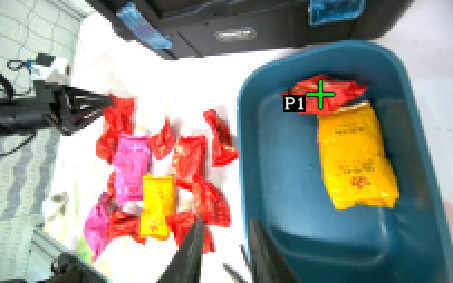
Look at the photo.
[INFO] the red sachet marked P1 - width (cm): 4.4
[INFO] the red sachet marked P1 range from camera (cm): 18.9
